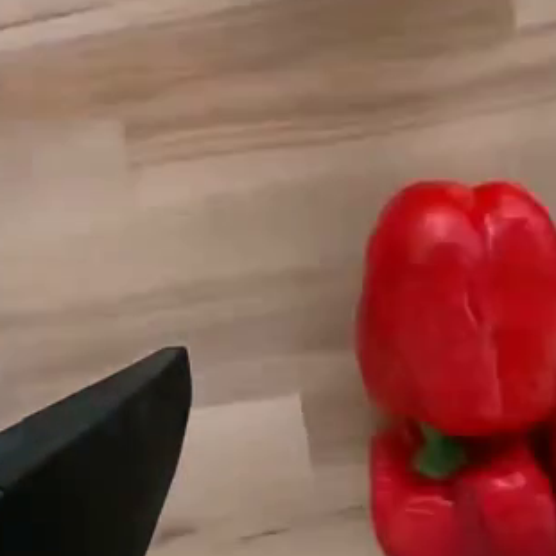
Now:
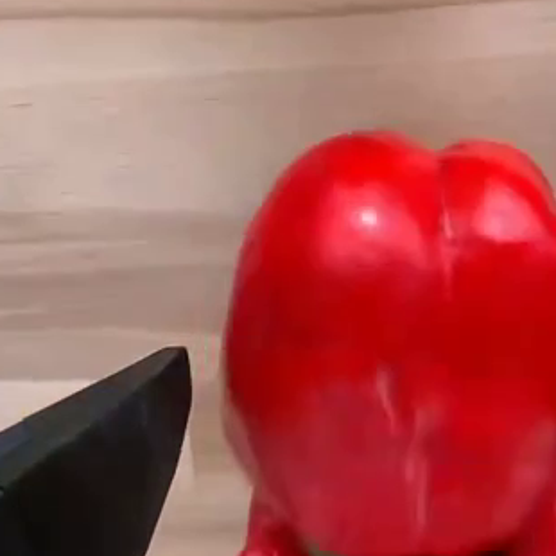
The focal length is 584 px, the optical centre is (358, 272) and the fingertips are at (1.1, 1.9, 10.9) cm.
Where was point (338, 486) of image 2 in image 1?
[437, 381]
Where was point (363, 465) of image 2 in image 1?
[456, 368]
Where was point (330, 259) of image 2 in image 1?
[421, 251]
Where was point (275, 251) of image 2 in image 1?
[387, 252]
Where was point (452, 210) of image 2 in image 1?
[489, 214]
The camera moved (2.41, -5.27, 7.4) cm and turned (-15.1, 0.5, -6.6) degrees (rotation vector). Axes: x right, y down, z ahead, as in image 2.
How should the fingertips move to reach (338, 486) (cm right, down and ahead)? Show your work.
Match in image 1: (437, 381)
Lens distortion: small
Without the rotation = (437, 381) rotated by (15.1, -0.5, 6.6) degrees = (427, 234)
Disparity in y = 234 - 486 = -252 px
Pixels from centre = 234 - 272 = -38 px
Depth = (focal length * move down - pixels from centre * move ahead) / disparity = (584 * (-5.27) - (-38) * 7.4) / (-252) = (-3077.68 - (-281.2)) / (-252) = -2796.48 / (-252) = 11.1 cm
Right of the camera = (x - centre x) * depth / focal length = (338 - 358) * 11.1 / 584 = -0.4 cm
Down from the camera = (y - centre y) * depth / focal length = (486 - 272) * 11.1 / 584 = 4.1 cm
From the fingertips = (right, down, depth) - fingertips = (-0.4, 4.1, 11.1) - (1.1, 1.9, 10.9) = (-1.5, 2.2, 0.2) cm
Between the fingers? no
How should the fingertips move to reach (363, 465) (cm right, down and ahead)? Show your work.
Match in image 1: (456, 368)
Lens distortion: small
Without the rotation = (456, 368) rotated by (15.1, -0.5, 6.6) degrees = (447, 224)
Disparity in y = 224 - 465 = -241 px
Pixels from centre = 224 - 272 = -48 px
Depth = (focal length * move down - pixels from centre * move ahead) / disparity = (584 * (-5.27) - (-48) * 7.4) / (-241) = (-3077.68 - (-355.2)) / (-241) = -2722.48 / (-241) = 11.3 cm
Right of the camera = (x - centre x) * depth / focal length = (363 - 358) * 11.3 / 584 = 0.1 cm
Down from the camera = (y - centre y) * depth / focal length = (465 - 272) * 11.3 / 584 = 3.7 cm
From the fingertips = (right, down, depth) - fingertips = (0.1, 3.7, 11.3) - (1.1, 1.9, 10.9) = (-1.0, 1.8, 0.4) cm
Between the fingers? no
